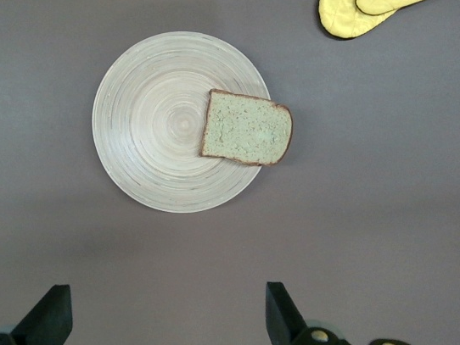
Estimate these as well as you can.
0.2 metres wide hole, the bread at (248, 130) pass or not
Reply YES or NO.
YES
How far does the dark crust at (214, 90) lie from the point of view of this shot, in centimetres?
From the lens, the dark crust at (214, 90) is about 54.9 centimetres away.
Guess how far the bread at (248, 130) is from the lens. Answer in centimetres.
Seen from the camera, the bread at (248, 130) lies at a depth of 53.7 centimetres.
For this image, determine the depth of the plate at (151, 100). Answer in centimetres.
From the lens, the plate at (151, 100) is about 56.8 centimetres away.
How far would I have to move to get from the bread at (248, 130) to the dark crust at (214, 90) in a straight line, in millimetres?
Measured in 3D, the distance from the bread at (248, 130) to the dark crust at (214, 90) is 88 millimetres.
